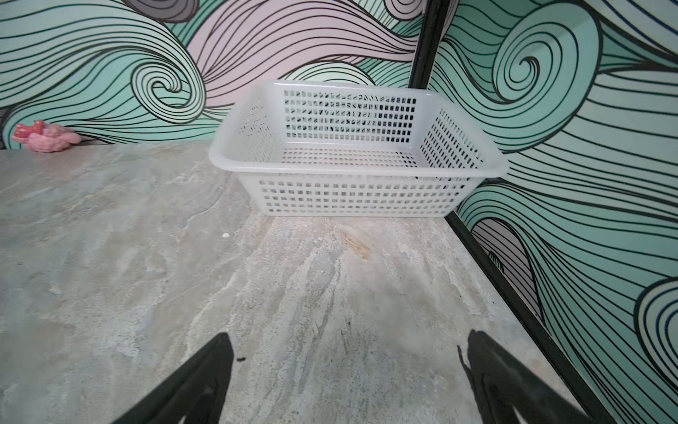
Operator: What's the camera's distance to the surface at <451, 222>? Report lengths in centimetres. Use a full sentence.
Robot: The surface at <451, 222> appears at a camera distance of 37.2 cm.
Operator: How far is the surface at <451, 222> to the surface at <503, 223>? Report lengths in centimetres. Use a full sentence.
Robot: Measured point to point, the surface at <451, 222> and the surface at <503, 223> are 7.4 cm apart.
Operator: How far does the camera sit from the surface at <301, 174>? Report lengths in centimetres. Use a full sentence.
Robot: Relative to the camera, the surface at <301, 174> sits at a depth of 25.9 cm.
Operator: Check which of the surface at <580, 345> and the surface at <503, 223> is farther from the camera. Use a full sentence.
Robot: Of the pair the surface at <580, 345> and the surface at <503, 223>, the one farther out is the surface at <503, 223>.
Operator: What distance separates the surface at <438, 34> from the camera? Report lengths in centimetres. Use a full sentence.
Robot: The estimated depth of the surface at <438, 34> from the camera is 44.7 cm.
